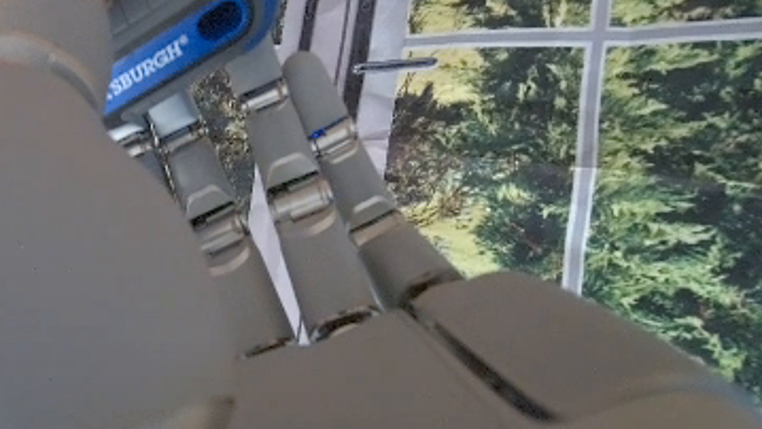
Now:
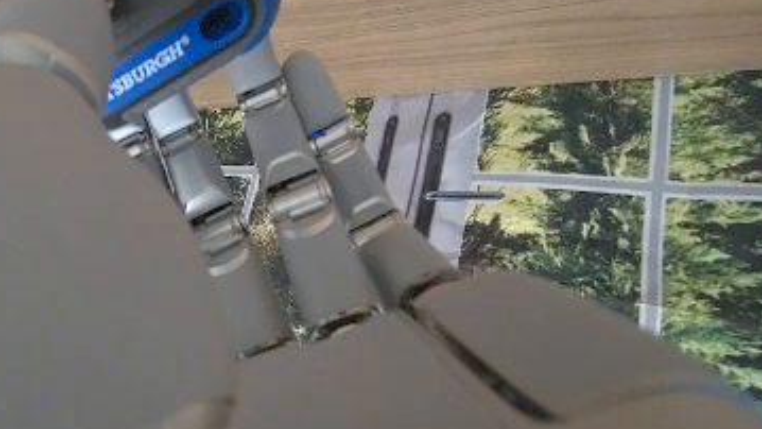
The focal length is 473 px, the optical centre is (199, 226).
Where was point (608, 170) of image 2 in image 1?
[547, 21]
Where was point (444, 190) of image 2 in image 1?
[373, 60]
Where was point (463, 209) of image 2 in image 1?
[394, 80]
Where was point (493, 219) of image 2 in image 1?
[425, 89]
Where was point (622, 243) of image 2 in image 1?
[559, 102]
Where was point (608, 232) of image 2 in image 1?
[545, 92]
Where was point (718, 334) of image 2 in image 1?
[650, 191]
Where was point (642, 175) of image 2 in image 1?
[582, 23]
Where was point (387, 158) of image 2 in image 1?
[310, 28]
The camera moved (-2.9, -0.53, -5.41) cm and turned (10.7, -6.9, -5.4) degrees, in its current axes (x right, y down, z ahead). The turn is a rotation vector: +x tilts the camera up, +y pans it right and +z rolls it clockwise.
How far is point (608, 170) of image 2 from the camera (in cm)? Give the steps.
Same point in image 1: (547, 21)
Lens distortion: small, but non-square pixels can throw off triangulation
Depth by eye ≈ 35.7 cm
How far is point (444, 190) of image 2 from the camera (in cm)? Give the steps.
Same point in image 1: (373, 60)
Lens distortion: small, but non-square pixels can throw off triangulation
Depth by eye ≈ 41.7 cm
